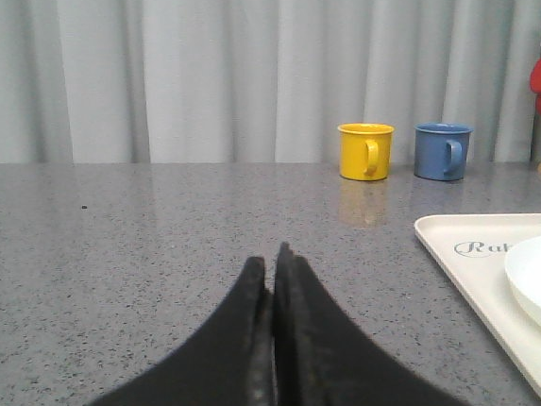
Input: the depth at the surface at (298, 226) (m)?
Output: 0.468 meters or so.
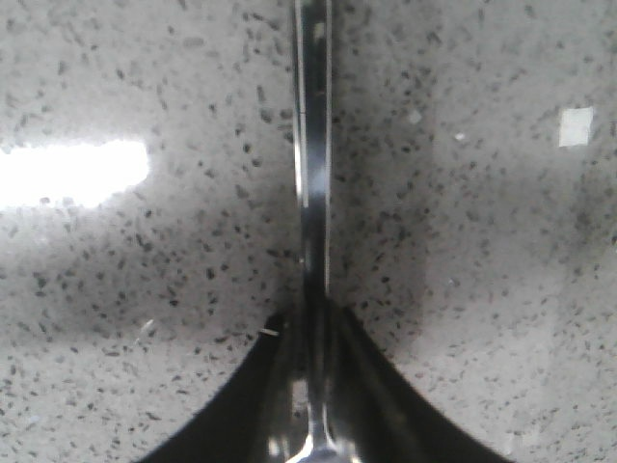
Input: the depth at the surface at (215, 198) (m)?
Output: 0.109 meters or so.
